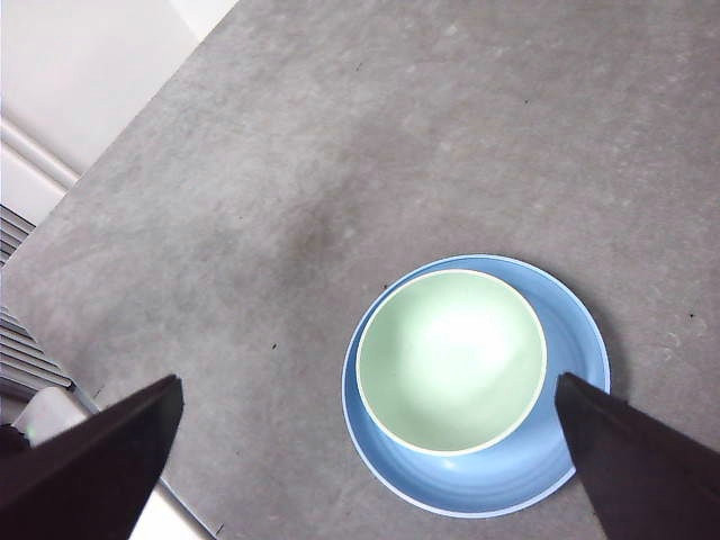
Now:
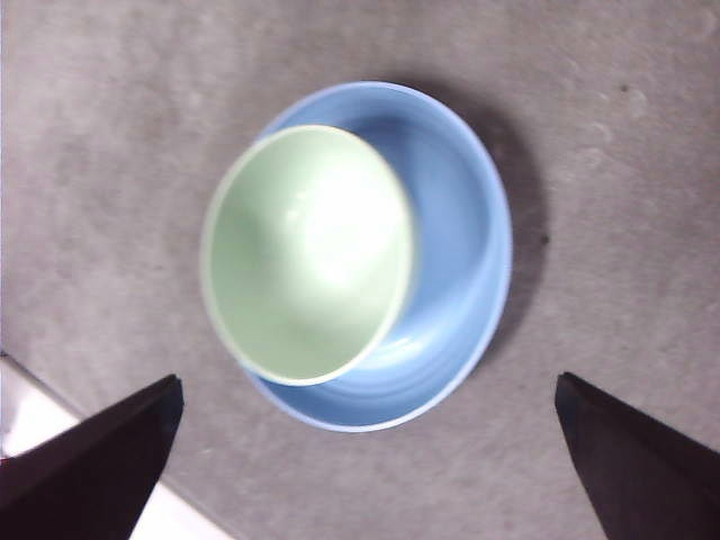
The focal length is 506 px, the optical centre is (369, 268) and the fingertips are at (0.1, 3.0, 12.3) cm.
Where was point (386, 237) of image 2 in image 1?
[505, 364]
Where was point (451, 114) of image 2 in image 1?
[572, 294]
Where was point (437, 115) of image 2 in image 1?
[559, 293]
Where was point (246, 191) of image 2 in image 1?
[399, 303]
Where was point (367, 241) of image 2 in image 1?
[483, 365]
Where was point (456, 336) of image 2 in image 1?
[547, 460]
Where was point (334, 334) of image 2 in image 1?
[445, 428]
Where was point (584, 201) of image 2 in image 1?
[657, 382]
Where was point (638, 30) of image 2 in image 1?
[703, 282]
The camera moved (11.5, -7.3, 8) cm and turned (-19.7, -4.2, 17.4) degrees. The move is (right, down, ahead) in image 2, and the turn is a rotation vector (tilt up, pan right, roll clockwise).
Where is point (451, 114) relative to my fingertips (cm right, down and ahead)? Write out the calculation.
Match in image 1: (572, 294)
Lens distortion: small
Corrected for the turn = (572, 294) rotated by (19.7, 4.2, -17.4) degrees = (602, 40)
Parallax in x = 602 - 451 = 151 px
Pixels from centre = 602 - 369 = 233 px
Depth = (focal length × move right - pixels from centre × move ahead) / parallax = (506 × 11.5 - 233 × 8) / 151 = (5819 - 1864) / 151 = 3955 / 151 = 26.2 cm
Right of the camera = (x - centre x) × depth / focal length = (451 - 369) × 26.2 / 506 = 4.2 cm
Down from the camera = (y - centre y) × depth / focal length = (114 - 268) × 26.2 / 506 = -8.0 cm
Offset = (right, down, depth) - fingertips = (4.2, -8.0, 26.2) - (0.1, 3.0, 12.3) = (4.1, -11.0, 13.9) cm
If I closed now, would that point be between the fingertips? no
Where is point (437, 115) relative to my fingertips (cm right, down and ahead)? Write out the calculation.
Match in image 1: (559, 293)
Lens distortion: small
Corrected for the turn = (559, 293) rotated by (19.7, 4.2, -17.4) degrees = (587, 43)
Parallax in x = 587 - 437 = 150 px
Pixels from centre = 587 - 369 = 218 px
Depth = (focal length × move right - pixels from centre × move ahead) / parallax = (506 × 11.5 - 218 × 8) / 150 = (5819 - 1744) / 150 = 4075 / 150 = 27.2 cm
Right of the camera = (x - centre x) × depth / focal length = (437 - 369) × 27.2 / 506 = 3.7 cm
Down from the camera = (y - centre y) × depth / focal length = (115 - 268) × 27.2 / 506 = -8.2 cm
Offset = (right, down, depth) - fingertips = (3.7, -8.2, 27.2) - (0.1, 3.0, 12.3) = (3.6, -11.2, 14.9) cm
If I closed now, would that point be between the fingertips? no
